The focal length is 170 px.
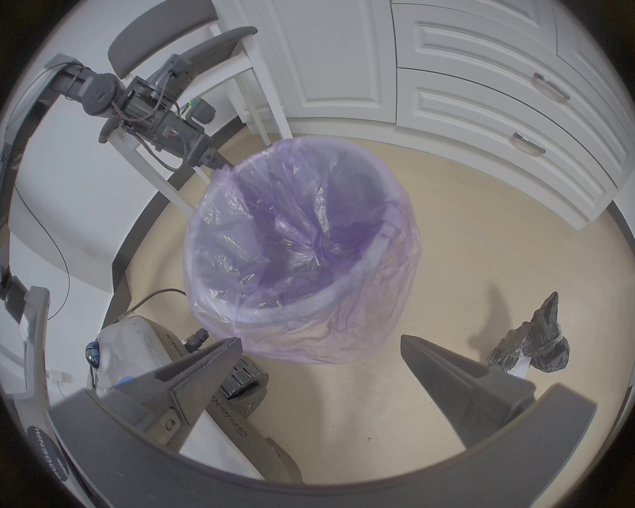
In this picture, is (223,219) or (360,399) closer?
(223,219)

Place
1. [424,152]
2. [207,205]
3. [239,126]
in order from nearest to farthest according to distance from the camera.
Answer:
[207,205] < [424,152] < [239,126]

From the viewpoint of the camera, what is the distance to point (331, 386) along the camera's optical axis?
266 mm

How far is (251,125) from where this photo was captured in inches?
30.14

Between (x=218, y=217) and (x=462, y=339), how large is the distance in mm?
452

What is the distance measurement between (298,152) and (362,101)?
1.479ft

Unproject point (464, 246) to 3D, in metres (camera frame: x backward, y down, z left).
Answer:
(-0.316, -0.017, -0.333)

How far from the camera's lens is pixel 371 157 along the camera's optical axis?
6.07 inches

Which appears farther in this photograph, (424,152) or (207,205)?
(424,152)

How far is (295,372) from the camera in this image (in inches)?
11.50

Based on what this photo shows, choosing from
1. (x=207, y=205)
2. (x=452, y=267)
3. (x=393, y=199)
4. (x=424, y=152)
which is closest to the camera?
(x=393, y=199)

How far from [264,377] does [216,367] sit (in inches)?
10.70

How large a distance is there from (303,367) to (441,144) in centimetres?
70.4

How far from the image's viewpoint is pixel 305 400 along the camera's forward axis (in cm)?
26.5

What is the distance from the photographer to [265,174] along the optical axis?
0.221m

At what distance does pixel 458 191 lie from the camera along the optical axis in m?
0.380

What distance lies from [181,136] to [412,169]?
56.4 centimetres

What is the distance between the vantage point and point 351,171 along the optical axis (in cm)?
17.0

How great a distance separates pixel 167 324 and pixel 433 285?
2.384 feet

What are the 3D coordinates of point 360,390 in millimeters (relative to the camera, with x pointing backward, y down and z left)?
(-252, 243, -78)

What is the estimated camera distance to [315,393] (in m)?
0.266

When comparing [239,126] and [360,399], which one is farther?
[239,126]

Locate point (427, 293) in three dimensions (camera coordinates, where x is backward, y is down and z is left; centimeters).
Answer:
(-30.0, 7.7, -21.9)
